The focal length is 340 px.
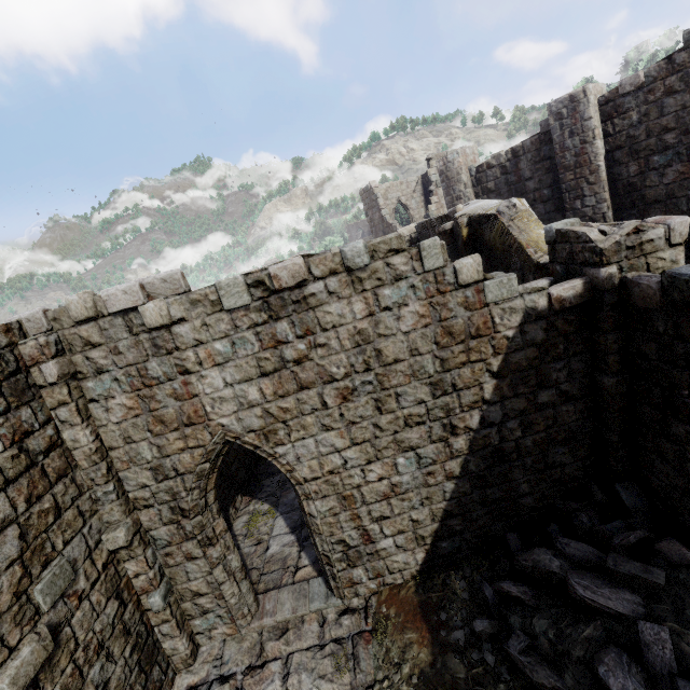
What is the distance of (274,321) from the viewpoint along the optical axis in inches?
218

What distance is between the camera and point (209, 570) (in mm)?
6422

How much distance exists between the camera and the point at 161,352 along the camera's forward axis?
5508 mm

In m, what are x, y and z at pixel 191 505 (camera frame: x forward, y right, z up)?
(5.98, -2.66, -2.78)

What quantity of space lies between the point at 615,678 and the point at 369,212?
2606cm

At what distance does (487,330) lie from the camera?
18.7 feet

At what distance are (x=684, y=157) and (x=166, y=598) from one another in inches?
666

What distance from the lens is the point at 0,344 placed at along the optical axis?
15.9 feet

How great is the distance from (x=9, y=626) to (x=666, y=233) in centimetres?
1014

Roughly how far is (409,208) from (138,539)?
89.9 ft

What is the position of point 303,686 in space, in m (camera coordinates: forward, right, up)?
(5.71, -0.69, -5.64)

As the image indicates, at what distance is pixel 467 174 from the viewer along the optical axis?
15250 mm

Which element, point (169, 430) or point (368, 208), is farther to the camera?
point (368, 208)

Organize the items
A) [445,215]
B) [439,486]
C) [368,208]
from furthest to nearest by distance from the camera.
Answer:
[368,208] → [445,215] → [439,486]

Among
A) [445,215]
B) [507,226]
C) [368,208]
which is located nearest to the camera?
[507,226]

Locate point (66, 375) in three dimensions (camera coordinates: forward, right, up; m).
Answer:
(5.30, -4.29, -0.47)

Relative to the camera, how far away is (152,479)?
234 inches

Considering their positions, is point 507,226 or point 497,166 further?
point 497,166

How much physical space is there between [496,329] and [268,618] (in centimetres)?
704

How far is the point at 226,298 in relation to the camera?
5309mm

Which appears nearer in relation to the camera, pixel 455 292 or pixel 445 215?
pixel 455 292

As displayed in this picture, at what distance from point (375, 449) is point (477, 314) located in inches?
114

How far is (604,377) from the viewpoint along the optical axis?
5.72m
